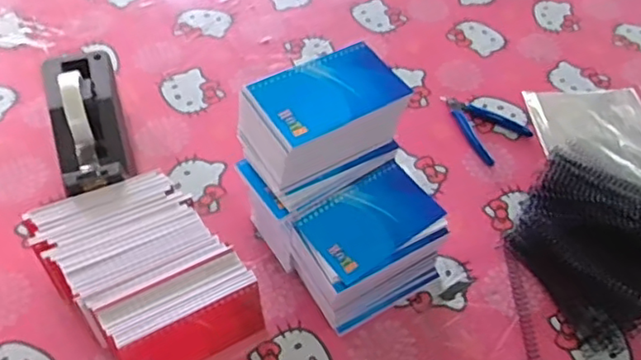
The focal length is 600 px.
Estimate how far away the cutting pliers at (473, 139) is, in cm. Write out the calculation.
Edge pixels: (442, 97), (493, 165)
Real size across the view ≈ 11.3 cm
Apparent size = √((493 - 442)² + (165 - 97)²) = 85 px
Depth = focal length · real size / apparent size = 600 · 11.3 / 85 = 79.8 cm
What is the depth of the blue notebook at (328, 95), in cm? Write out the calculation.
Edge pixels: (266, 117), (385, 64)
Real size across the view ≈ 11.7 cm
Apparent size = √((385 - 266)² + (117 - 64)²) = 130 px
Depth = focal length · real size / apparent size = 600 · 11.7 / 130 = 54.0 cm
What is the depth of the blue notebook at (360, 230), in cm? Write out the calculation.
Edge pixels: (322, 257), (423, 189)
Real size across the view ≈ 11.9 cm
Apparent size = √((423 - 322)² + (257 - 189)²) = 122 px
Depth = focal length · real size / apparent size = 600 · 11.9 / 122 = 58.5 cm
